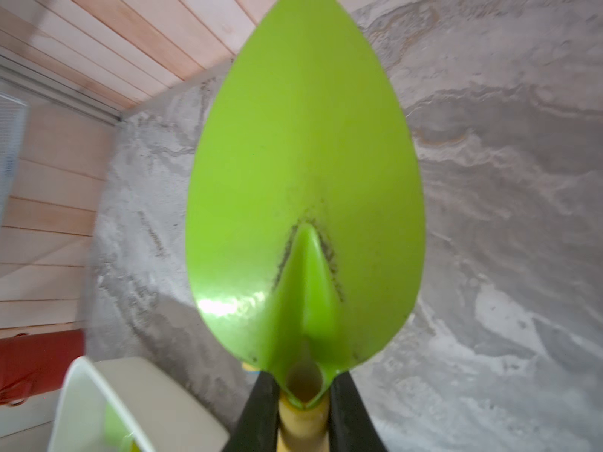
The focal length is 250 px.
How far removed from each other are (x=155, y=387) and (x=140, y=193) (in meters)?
0.29

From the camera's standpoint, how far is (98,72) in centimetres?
45.0

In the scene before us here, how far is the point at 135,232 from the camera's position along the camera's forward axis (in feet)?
1.34

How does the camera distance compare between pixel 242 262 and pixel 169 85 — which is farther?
pixel 169 85

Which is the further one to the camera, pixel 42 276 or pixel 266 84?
pixel 42 276

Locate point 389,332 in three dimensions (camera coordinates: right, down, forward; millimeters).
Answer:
(25, 28, 72)

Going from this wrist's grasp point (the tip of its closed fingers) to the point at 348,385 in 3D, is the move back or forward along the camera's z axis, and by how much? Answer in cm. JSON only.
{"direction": "back", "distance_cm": 2.1}

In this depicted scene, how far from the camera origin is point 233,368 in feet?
0.78

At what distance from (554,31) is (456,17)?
55 mm

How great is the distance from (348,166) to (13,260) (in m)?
0.72

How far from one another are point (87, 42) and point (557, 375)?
60.6 cm

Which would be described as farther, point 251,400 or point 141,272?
point 141,272

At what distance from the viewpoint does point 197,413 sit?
23.1 centimetres

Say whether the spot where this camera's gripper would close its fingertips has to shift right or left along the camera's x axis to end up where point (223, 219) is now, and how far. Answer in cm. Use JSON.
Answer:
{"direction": "left", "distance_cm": 2.5}

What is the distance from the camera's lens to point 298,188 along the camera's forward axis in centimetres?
6.8

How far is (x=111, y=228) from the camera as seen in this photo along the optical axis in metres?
0.47

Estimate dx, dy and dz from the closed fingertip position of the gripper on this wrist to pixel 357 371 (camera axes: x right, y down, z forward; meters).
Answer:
(0.035, 0.041, 0.074)

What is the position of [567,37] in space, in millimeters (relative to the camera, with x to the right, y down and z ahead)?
(139, -92, 128)

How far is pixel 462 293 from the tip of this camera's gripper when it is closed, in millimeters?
100

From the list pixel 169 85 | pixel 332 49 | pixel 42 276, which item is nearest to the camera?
pixel 332 49

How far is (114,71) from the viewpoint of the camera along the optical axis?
1.442 feet

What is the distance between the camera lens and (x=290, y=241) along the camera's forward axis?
69 mm

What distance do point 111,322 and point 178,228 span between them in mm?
217

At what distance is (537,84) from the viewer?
13.3cm

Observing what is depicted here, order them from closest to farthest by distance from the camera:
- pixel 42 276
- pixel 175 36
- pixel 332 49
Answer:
pixel 332 49 → pixel 175 36 → pixel 42 276

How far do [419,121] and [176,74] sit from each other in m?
0.41

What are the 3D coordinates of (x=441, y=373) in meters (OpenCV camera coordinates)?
(0.079, 0.078, 0.142)
